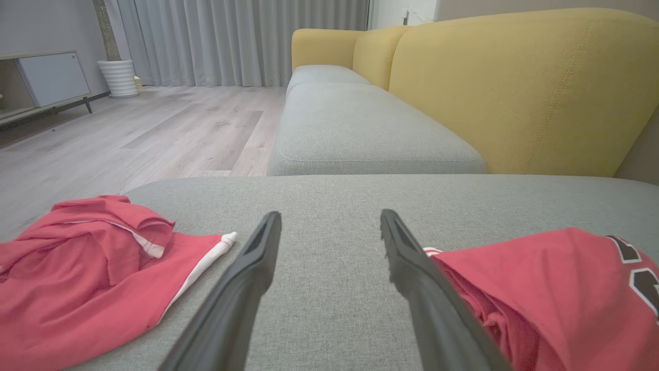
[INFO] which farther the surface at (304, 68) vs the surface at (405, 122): surface at (304, 68)
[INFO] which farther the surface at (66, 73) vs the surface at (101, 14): surface at (101, 14)
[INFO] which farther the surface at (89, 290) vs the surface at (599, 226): surface at (599, 226)
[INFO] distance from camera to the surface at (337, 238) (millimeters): 284
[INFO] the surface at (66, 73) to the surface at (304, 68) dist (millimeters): 1879
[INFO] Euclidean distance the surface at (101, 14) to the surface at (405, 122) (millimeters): 3380
